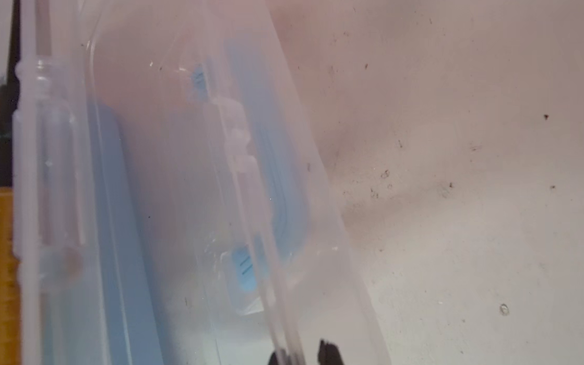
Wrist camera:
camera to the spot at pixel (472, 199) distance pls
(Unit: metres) I'd say 0.217 metres.
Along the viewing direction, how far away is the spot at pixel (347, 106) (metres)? It's 0.250 metres away.
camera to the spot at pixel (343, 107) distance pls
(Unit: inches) About 9.9 inches.
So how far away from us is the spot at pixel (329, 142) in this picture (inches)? It's roughly 9.9 inches from the lens.
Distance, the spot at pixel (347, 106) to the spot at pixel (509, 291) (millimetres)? Close to 149 millimetres.
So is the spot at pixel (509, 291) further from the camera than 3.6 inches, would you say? yes
